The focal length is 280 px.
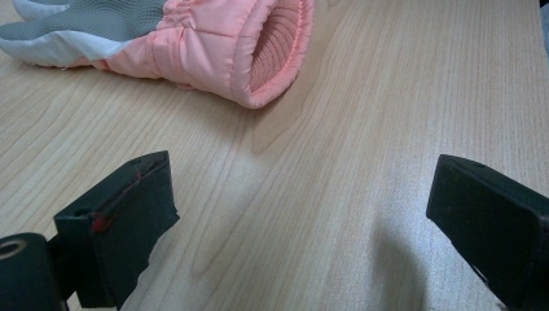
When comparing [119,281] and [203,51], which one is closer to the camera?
[119,281]

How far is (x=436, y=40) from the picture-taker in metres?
0.170

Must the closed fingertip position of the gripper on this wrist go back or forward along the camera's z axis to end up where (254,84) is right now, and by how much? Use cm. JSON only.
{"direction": "forward", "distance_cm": 2.6}

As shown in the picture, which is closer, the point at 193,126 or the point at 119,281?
the point at 119,281

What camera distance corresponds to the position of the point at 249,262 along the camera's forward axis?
0.358 feet

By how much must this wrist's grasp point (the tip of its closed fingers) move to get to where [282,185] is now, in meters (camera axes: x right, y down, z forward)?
(-0.006, 0.006, 0.012)

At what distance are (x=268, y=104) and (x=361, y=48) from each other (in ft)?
0.231

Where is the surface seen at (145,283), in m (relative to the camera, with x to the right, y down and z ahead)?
(-0.050, 0.049, 0.108)

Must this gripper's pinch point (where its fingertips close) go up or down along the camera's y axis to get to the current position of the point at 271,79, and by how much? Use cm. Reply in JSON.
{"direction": "up", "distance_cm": 4.8}

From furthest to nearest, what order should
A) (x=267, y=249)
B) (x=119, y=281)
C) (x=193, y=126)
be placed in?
(x=193, y=126) → (x=267, y=249) → (x=119, y=281)

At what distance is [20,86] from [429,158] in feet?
0.792

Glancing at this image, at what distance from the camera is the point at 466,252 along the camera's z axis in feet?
0.249

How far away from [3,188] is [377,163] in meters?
0.180

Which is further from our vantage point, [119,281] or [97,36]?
[97,36]

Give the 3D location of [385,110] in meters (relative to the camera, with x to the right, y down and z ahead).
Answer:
(0.057, -0.023, 0.144)

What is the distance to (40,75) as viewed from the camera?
0.593ft

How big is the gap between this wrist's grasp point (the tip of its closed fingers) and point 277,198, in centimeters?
1.7

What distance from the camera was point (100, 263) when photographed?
0.060m

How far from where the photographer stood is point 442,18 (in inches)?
7.12

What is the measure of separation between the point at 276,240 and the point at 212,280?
0.028m

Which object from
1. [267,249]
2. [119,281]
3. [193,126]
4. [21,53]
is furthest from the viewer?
[21,53]

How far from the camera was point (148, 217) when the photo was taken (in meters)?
0.078

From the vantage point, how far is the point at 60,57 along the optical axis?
169 millimetres

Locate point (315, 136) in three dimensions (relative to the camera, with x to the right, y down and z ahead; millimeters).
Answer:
(20, -9, 139)

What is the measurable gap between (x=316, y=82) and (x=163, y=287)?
124mm

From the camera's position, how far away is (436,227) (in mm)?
111

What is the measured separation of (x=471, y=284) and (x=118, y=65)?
0.196 meters
